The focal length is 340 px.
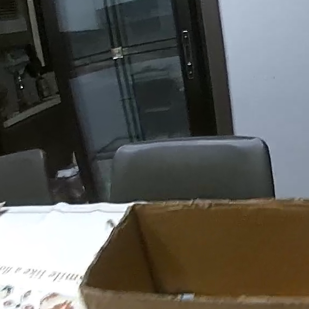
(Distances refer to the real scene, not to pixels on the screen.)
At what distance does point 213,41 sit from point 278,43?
255mm

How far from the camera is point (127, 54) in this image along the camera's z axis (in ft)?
5.07

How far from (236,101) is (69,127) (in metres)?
0.90

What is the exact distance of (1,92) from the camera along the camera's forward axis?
9.103 feet

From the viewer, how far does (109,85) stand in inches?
64.27

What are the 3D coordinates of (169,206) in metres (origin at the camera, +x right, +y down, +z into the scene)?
(0.016, 0.057, 0.363)

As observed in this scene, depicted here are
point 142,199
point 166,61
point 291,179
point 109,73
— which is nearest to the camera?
point 142,199

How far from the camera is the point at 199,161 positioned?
73.0 cm

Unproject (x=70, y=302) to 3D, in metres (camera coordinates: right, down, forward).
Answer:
(-0.133, 0.216, 0.458)

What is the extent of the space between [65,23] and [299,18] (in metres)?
1.09

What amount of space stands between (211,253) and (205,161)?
1.222ft

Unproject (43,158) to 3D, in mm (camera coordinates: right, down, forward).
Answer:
(-330, 0, 963)

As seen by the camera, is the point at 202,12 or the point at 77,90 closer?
the point at 202,12

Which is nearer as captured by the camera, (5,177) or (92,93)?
(5,177)

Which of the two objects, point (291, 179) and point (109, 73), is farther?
point (109, 73)

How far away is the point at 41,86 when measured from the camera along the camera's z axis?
3.34m

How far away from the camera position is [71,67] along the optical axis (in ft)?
5.46

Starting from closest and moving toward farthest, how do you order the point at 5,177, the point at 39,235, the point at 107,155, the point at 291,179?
the point at 39,235, the point at 5,177, the point at 291,179, the point at 107,155

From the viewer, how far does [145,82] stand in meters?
1.57

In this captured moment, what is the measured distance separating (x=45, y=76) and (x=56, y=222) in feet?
9.89

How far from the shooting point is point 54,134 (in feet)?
8.88

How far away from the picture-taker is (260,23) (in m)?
1.20

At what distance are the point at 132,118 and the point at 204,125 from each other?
0.36 m
